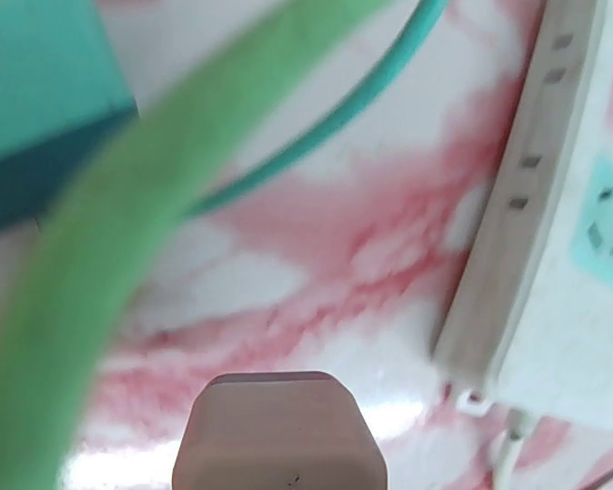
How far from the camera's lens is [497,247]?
173mm

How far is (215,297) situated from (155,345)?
0.76 inches

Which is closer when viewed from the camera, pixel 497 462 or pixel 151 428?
pixel 151 428

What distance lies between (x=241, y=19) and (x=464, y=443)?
150 millimetres

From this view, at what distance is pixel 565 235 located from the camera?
6.36 inches

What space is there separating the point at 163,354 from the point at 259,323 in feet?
0.087

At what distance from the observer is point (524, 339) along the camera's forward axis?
0.159 m

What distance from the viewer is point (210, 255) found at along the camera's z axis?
15.2 cm

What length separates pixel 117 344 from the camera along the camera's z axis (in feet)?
0.471

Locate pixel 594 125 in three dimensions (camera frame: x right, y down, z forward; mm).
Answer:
(85, -34, 163)

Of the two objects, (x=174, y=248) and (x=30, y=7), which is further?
(x=174, y=248)

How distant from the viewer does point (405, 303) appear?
0.584 feet

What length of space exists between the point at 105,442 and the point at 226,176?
75 mm

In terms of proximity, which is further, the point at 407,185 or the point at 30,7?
the point at 407,185

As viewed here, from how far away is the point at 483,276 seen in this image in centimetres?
17.3

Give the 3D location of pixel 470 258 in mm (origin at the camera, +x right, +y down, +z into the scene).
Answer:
(49, 4, 181)

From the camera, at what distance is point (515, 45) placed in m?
0.185
